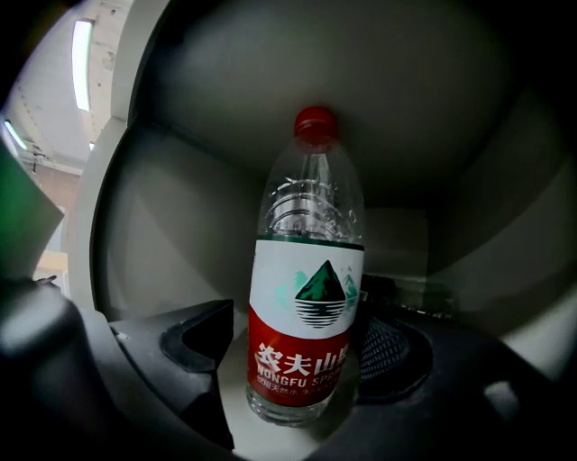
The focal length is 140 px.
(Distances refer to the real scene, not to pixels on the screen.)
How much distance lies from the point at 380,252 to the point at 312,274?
0.291 metres

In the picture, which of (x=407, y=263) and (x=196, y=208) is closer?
(x=196, y=208)

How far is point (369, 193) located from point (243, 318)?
29.9cm

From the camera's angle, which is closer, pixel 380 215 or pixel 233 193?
pixel 233 193

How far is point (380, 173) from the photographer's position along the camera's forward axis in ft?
0.497

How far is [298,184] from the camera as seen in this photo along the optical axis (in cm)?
5.6

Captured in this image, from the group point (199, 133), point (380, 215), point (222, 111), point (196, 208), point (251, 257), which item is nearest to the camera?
point (222, 111)

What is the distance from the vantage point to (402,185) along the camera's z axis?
16.6 centimetres

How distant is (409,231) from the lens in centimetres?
23.3

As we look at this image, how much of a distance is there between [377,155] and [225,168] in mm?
193

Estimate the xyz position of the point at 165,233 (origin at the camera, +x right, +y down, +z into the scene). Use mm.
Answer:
(-134, 2, 118)

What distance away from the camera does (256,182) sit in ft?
0.723

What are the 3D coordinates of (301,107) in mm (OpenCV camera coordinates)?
(10, -97, 85)

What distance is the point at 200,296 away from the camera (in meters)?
0.150

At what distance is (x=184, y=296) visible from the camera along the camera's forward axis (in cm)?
13.2

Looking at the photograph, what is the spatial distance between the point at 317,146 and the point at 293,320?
0.080 metres

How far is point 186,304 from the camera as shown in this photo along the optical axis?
133mm
